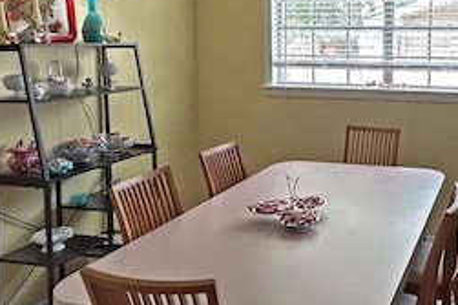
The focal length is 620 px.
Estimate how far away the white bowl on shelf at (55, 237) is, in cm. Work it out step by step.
Opposite edges: (30, 241), (73, 236)
Real size ≈ 21.8 cm
Size in pixels = √((73 − 30)² + (241 − 236)²) = 43 px
Depth = focal length × real size ÷ size in pixels = 620 × 21.8 ÷ 43 = 314.3 cm
